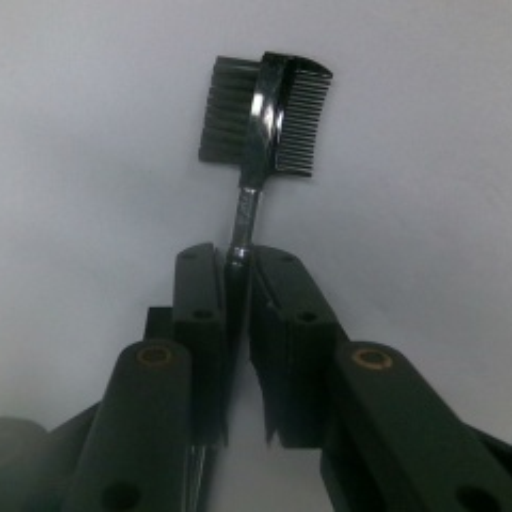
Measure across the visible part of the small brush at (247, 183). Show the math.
True size ≈ 4.9 cm
Edges: (226, 282), (277, 53)
Apparent size = √((277 - 226)² + (282 - 53)²) = 235 px
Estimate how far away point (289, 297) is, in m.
0.074
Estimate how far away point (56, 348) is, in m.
0.116
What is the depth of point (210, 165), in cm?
10.4
